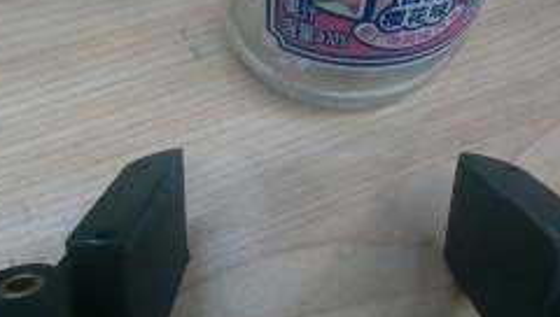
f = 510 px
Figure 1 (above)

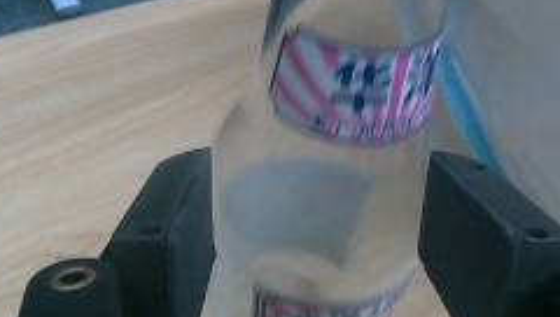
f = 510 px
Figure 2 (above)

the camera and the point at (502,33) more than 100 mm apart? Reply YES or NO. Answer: YES
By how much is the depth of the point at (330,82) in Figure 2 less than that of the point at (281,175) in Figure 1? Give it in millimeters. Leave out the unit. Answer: 26
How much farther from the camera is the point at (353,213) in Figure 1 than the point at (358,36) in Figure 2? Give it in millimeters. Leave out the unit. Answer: 25
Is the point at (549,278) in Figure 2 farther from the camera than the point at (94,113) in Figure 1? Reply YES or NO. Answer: NO
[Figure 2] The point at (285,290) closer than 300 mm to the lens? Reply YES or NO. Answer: YES
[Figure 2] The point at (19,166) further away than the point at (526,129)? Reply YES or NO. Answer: YES
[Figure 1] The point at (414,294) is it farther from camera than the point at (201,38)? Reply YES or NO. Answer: NO
